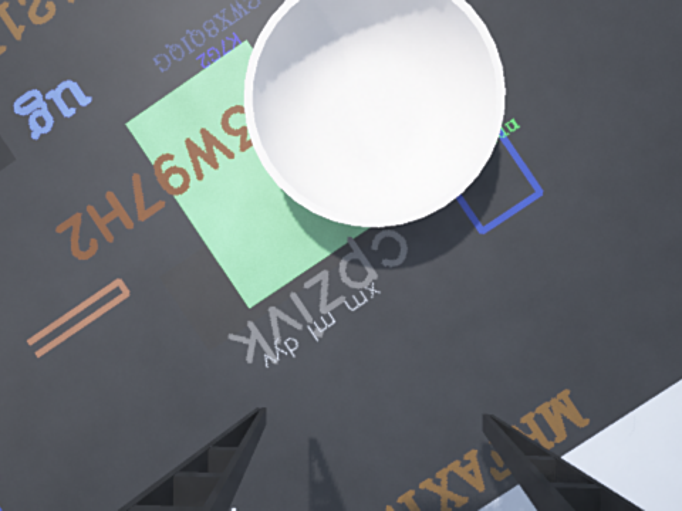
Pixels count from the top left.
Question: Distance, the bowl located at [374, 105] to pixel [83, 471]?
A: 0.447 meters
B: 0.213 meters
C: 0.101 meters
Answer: B: 0.213 meters

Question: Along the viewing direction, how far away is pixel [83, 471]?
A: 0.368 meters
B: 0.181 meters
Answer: B: 0.181 meters

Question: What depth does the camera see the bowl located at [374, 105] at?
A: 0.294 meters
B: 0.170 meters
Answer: B: 0.170 meters

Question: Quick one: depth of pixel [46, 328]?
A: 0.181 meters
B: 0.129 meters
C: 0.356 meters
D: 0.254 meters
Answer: A: 0.181 meters

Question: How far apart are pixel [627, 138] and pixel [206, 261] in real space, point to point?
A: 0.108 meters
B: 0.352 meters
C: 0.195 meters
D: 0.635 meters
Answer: C: 0.195 meters

